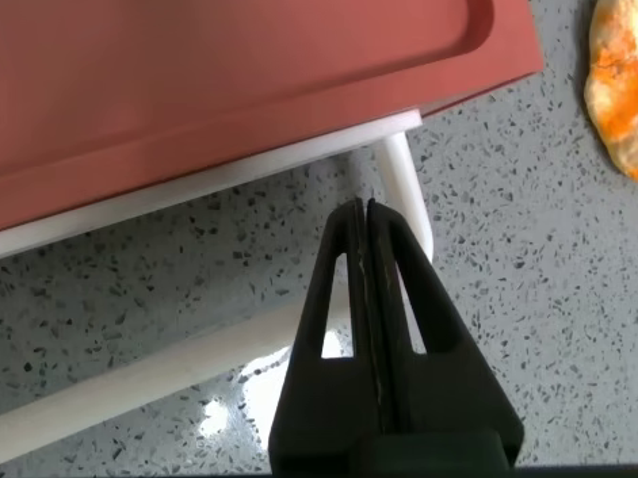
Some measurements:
Measure how far the point at (x=3, y=201) and the point at (x=375, y=423) are from each other. Report lengths in centimetres. Number only.
7.2
What is the depth value of the point at (x=110, y=439), in centimetres? Number only.
15.6
How much further from the camera does the point at (x=538, y=345) appear to be than the point at (x=3, y=201), in centimetres? Number only.
12.5
Given the point at (x=549, y=167) and the point at (x=225, y=347), return the one farther from the camera.
point at (x=549, y=167)
How far apart, point to point, are the point at (x=549, y=167) and the point at (x=405, y=211), in centimetres? Number only.
10.5
So how far is the point at (x=538, y=345) from the point at (x=225, y=347), in centimetres? Number only.
15.1
Along the viewing direction, how far away is the point at (x=405, y=211), in centimetres? Number only.
13.3
